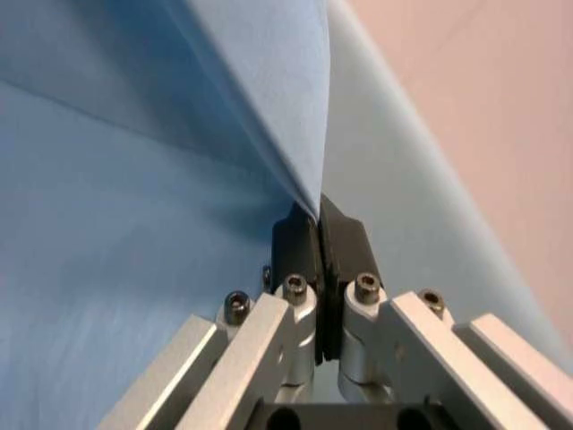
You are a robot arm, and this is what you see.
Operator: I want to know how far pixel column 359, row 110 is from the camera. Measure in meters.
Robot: 0.460 meters
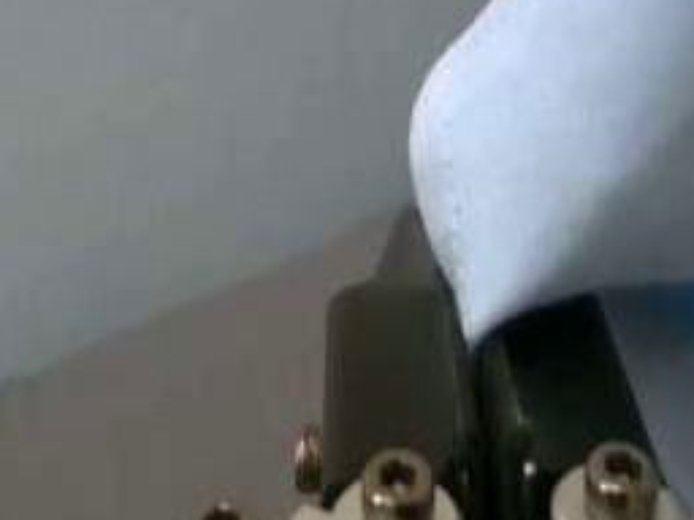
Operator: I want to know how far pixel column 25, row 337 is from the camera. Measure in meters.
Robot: 0.668 meters
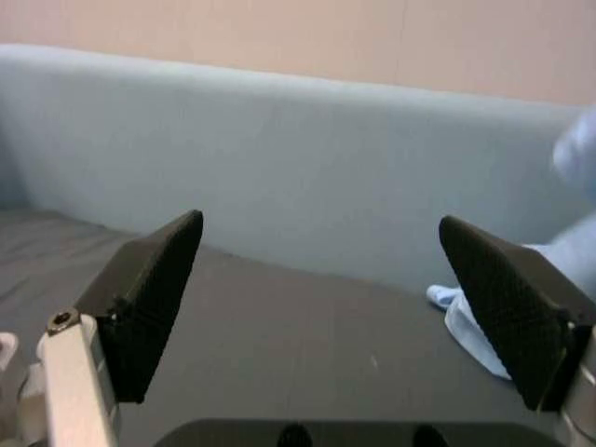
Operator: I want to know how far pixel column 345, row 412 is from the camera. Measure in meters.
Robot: 0.438 meters
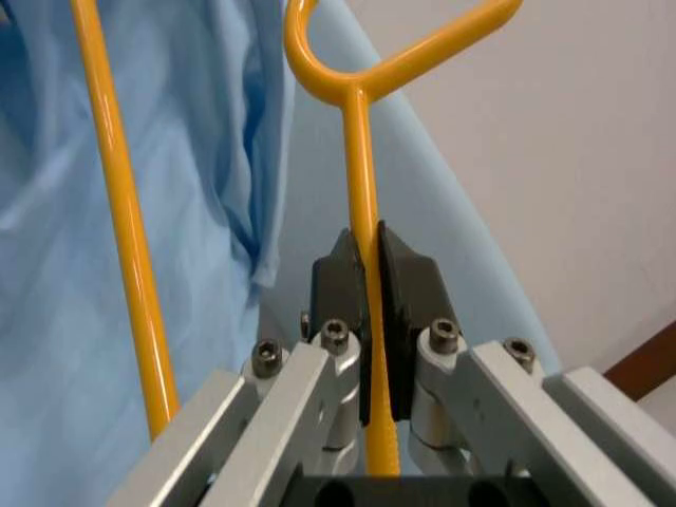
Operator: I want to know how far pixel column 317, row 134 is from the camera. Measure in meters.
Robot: 0.602 meters
